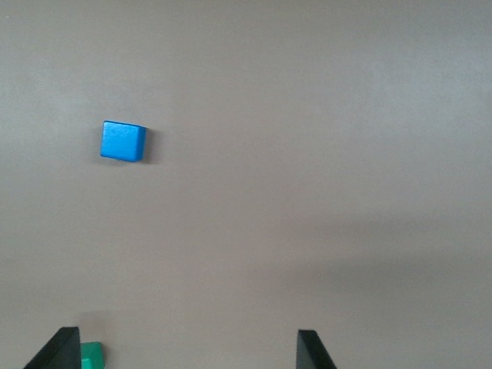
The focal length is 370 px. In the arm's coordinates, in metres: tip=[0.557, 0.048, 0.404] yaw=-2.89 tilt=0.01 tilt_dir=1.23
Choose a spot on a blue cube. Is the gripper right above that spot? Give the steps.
Blue cube: pixel (123, 142)
Going straight down, the gripper lands at: (209, 210)
Offset right in the image ~ -0.114 m
Offset up in the image ~ 0.102 m
Image right, in the arm's axes = (cos(yaw), sin(yaw)) = (cos(-2.89), sin(-2.89)) = (-0.969, -0.249)
Image up, in the arm's axes = (-sin(yaw), cos(yaw)) = (0.249, -0.969)
Move = offset right * image right + offset up * image up = -0.114 * (-0.969, -0.249) + 0.102 * (0.249, -0.969) = (0.136, -0.070) m
Goal = tip + move = (0.557, 0.048) + (0.136, -0.070) = (0.693, -0.022) m
Length of the move = sqrt(0.136**2 + (-0.070)**2) = 0.153 m
Lined up (within 0.02 m)? 0.153 >= 0.02, so no
